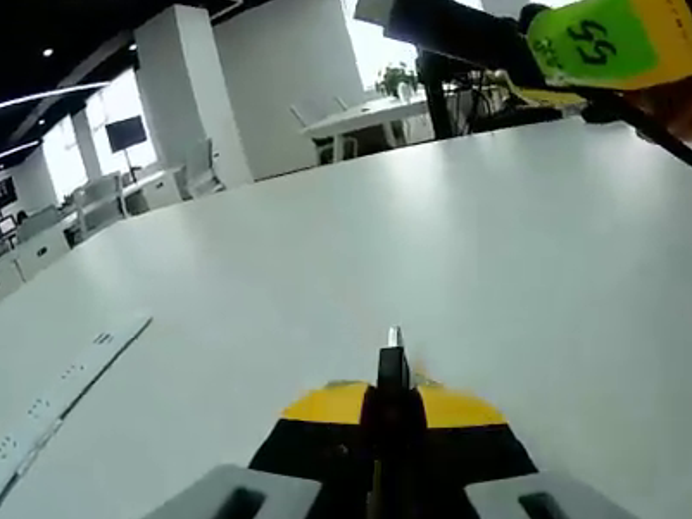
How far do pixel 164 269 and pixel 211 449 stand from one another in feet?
0.894

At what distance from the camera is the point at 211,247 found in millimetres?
379

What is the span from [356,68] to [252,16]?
5.648 ft

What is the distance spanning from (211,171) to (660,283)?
11.215ft

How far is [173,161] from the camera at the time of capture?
3849mm

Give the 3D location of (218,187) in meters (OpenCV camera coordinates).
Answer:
(-1.202, -0.641, 3.200)

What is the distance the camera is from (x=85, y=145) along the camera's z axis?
5453 millimetres

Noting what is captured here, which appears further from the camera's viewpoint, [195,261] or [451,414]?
[195,261]

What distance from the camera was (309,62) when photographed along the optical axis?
424.4cm

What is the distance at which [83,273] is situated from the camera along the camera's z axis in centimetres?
45.8

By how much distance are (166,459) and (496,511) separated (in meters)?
0.136

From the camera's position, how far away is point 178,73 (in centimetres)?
328.5

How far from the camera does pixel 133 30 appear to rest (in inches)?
137.75

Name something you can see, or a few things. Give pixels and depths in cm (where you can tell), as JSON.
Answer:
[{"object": "white desk", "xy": [634, 304], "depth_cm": 12.1}, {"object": "flat white strip", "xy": [38, 407]}]

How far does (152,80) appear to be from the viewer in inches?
133.94

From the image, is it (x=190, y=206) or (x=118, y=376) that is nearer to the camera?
(x=118, y=376)

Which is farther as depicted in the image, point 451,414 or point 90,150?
point 90,150

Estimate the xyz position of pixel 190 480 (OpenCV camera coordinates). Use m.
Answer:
(-0.063, 0.089, 0.115)
